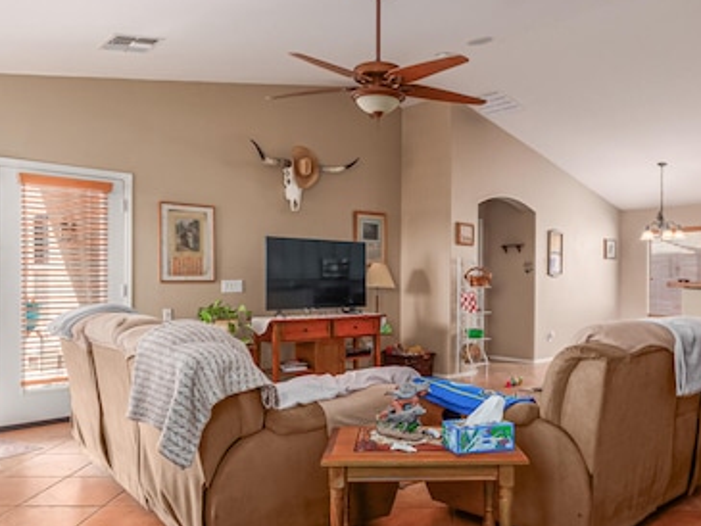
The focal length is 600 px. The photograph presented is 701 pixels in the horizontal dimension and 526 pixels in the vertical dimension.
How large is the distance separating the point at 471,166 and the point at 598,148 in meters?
1.74

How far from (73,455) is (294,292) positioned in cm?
242

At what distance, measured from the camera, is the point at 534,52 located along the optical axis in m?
5.19

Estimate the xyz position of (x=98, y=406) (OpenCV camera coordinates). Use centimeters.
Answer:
(-131, 76, 323)

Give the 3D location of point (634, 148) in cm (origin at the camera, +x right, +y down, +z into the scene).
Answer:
(343, -137, 699)

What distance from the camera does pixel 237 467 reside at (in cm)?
227

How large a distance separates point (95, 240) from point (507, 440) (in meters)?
4.20

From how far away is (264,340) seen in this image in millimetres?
5624

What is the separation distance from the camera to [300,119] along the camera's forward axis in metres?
6.16

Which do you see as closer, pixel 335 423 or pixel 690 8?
pixel 335 423

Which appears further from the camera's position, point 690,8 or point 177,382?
point 690,8

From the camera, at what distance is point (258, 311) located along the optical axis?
19.3 feet

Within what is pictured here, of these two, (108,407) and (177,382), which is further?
(108,407)

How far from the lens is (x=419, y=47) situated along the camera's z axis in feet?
15.4

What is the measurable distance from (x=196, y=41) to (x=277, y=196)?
1893 mm

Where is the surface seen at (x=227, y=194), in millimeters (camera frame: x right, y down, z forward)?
(-1130, -627, 5733)

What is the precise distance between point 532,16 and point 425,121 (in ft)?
8.27

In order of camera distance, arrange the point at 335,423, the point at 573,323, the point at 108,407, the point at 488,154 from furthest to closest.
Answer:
the point at 573,323
the point at 488,154
the point at 108,407
the point at 335,423

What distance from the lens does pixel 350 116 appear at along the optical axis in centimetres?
648

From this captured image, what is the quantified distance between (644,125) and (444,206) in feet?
7.69

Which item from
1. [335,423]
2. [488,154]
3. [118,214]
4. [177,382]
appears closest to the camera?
[177,382]

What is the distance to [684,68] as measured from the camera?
16.7 ft

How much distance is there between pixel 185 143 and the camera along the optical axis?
5542 millimetres
